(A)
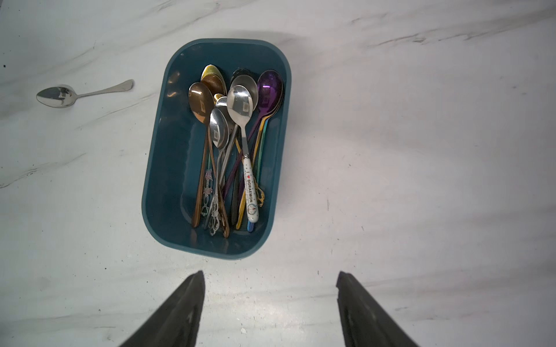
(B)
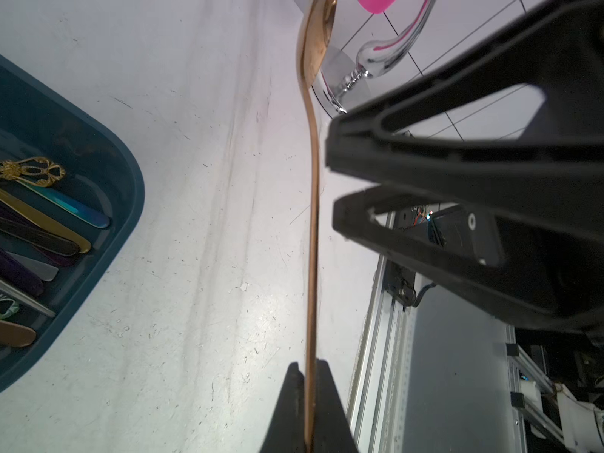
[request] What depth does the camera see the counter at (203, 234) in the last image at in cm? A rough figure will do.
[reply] 26 cm.
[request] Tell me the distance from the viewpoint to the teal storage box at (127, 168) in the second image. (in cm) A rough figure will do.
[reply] 17 cm.
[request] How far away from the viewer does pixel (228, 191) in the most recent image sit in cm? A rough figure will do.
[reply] 28 cm.
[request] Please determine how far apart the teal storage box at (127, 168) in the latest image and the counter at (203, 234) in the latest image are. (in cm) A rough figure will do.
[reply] 10 cm.
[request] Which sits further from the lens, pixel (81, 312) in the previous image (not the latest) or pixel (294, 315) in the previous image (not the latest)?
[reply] Pixel (81, 312) in the previous image (not the latest).
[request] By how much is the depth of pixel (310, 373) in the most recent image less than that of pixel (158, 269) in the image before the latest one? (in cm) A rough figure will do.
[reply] 21 cm.
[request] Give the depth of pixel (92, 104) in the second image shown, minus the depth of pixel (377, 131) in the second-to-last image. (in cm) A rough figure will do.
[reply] -4 cm.
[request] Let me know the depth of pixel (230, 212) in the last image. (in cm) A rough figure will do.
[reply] 28 cm.
